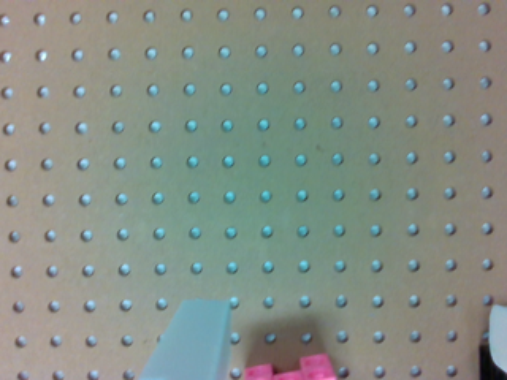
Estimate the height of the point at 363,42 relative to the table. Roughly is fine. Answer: about 0 cm
